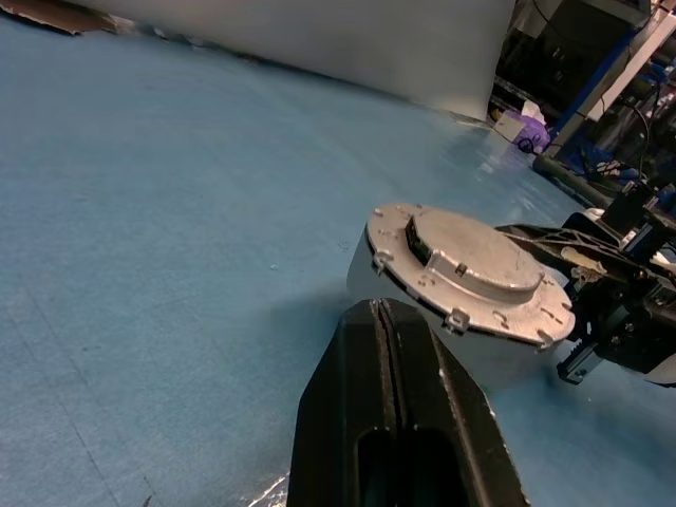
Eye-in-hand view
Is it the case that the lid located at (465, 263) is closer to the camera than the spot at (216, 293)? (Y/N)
Y

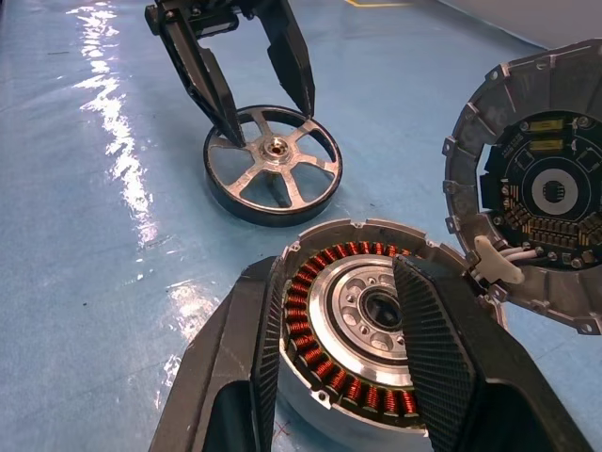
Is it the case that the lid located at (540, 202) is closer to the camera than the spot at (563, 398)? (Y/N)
Y

